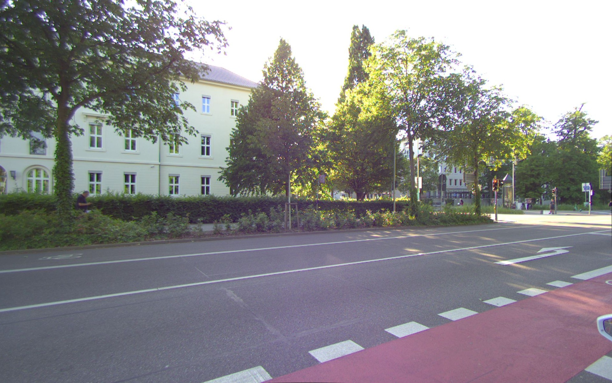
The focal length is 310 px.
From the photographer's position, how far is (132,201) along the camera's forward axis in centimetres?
1608

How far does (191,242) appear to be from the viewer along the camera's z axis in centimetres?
1063

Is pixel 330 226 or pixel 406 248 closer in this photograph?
pixel 406 248

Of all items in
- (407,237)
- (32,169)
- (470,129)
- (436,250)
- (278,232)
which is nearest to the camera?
(436,250)

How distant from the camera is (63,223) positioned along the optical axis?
408 inches

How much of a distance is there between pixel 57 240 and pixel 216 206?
9.06 metres

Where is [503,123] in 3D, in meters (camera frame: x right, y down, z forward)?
(13.35, -4.64, 21.48)

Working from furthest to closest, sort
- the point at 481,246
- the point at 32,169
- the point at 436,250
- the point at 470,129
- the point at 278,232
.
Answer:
the point at 32,169 > the point at 470,129 > the point at 278,232 > the point at 481,246 > the point at 436,250

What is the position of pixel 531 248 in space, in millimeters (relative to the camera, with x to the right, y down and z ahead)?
(6470, 1514, 9103)

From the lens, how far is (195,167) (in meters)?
32.1

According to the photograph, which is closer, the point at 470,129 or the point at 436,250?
the point at 436,250

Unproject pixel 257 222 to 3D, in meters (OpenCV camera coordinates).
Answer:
(-2.30, 1.24, 14.07)

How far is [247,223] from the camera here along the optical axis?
13681 mm

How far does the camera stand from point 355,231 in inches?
550

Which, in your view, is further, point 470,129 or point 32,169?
point 32,169

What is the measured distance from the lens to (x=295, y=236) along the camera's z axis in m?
12.3

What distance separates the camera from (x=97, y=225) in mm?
10835

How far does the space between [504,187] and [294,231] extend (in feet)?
144

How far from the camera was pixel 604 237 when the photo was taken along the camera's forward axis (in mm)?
11574

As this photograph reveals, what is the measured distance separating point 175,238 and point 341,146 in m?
15.8

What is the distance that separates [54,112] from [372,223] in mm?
14362

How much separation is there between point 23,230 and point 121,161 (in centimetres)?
2094

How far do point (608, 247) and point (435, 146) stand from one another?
53.4ft
